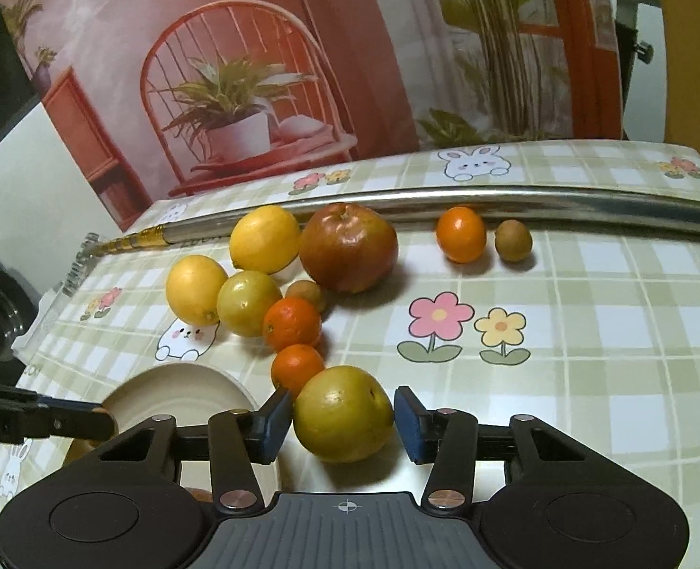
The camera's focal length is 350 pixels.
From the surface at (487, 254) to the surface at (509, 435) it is 18.0 cm.
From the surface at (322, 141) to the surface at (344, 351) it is 52.2 cm.
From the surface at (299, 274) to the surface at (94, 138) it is 78.8 cm.
